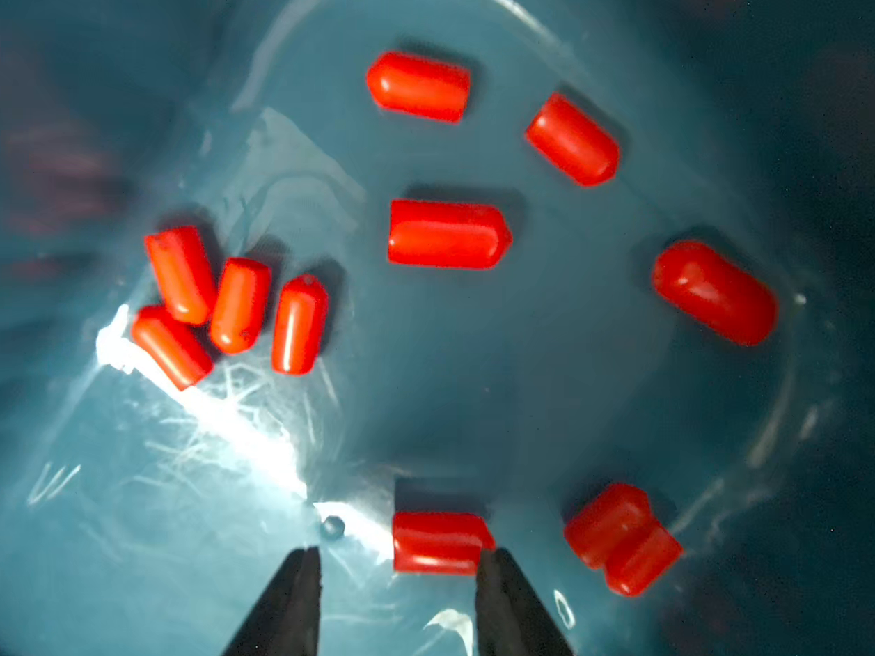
<question>Could you estimate how far the screw protection sleeves seen at (448,235) is from the fingertips of the gripper (cm)? Number only.</question>
<answer>6.6</answer>
